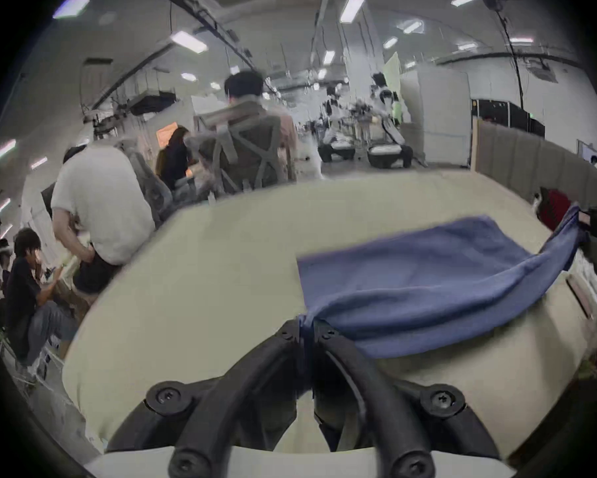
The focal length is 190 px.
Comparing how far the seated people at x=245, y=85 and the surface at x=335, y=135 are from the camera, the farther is the surface at x=335, y=135.
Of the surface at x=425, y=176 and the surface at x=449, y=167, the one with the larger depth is the surface at x=449, y=167.
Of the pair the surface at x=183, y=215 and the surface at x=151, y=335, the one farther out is the surface at x=183, y=215.
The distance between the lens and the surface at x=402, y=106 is 2504 mm.
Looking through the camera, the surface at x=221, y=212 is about 845 mm away.
